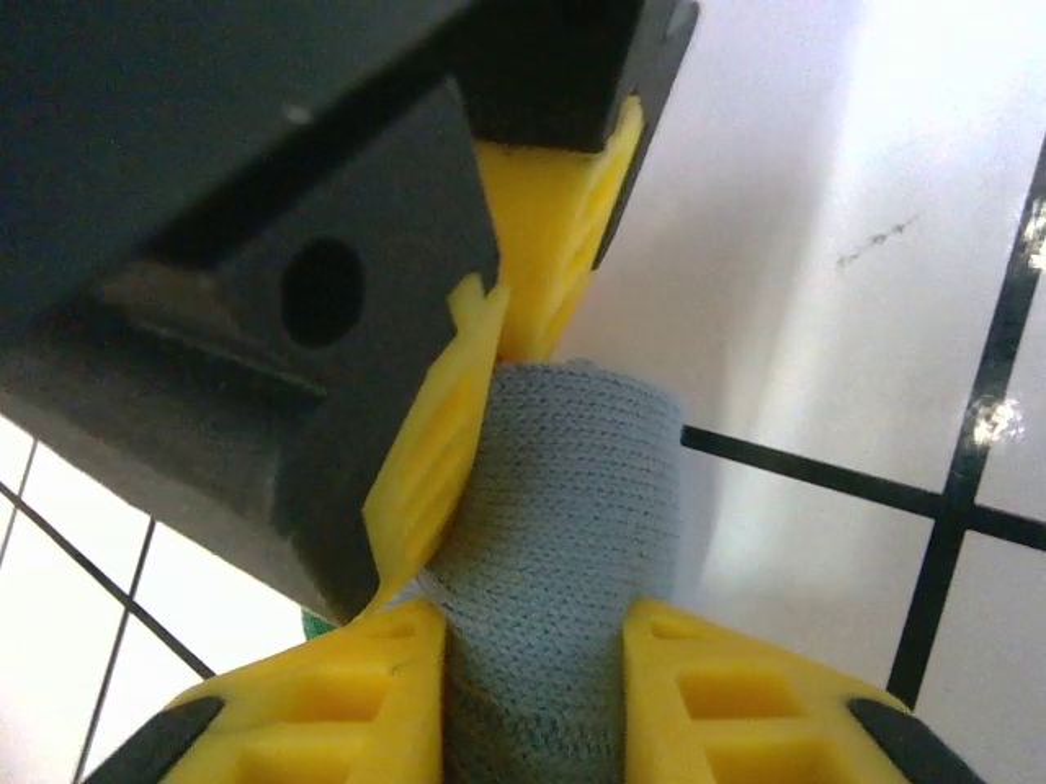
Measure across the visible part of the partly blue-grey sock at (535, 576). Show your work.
True size ≈ 2.5 cm
Edge pixels: (440, 552), (632, 601)
Size in pixels = √((632 − 440)² + (601 − 552)²) = 198 px
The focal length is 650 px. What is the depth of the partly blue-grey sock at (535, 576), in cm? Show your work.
Depth = focal length × true size / size in pixels = 650 × 2.5 / 198 = 8.2 cm
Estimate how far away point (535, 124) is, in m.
0.06
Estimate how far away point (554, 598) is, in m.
0.08
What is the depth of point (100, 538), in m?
0.22
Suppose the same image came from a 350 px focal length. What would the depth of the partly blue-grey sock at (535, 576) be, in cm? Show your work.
Depth = focal length × true size / size in pixels = 350 × 2.5 / 198 = 4.4 cm
